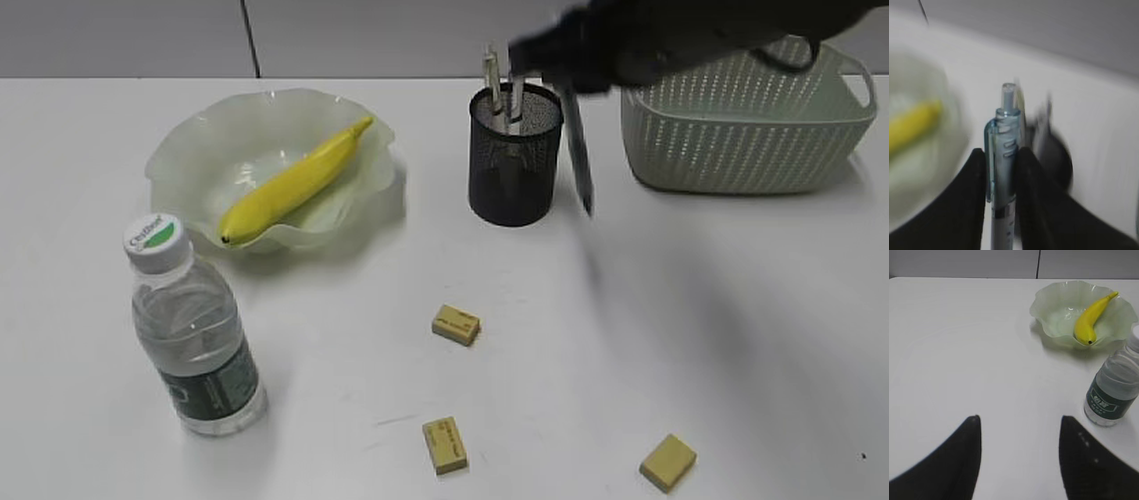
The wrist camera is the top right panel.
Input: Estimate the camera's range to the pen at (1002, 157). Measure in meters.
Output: 0.107 meters
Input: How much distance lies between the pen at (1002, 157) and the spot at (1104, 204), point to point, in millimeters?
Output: 205 millimeters
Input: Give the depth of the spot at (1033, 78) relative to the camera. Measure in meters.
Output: 0.323 meters
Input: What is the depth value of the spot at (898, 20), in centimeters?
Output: 35.5 centimeters
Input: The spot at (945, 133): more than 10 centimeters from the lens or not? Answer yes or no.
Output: Yes
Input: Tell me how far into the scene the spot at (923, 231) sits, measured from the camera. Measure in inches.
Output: 2.4 inches
